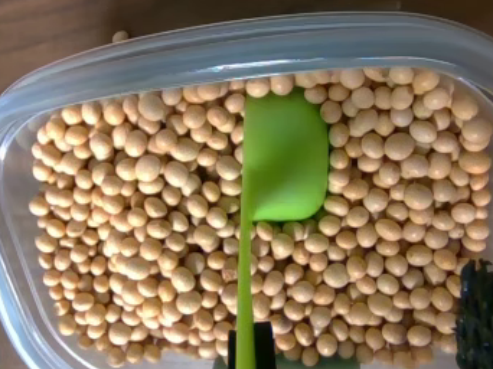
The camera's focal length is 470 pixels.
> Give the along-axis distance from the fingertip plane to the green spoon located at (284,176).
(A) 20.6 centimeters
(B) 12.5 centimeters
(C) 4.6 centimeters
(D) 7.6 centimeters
C
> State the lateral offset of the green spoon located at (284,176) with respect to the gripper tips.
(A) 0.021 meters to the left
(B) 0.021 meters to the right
B
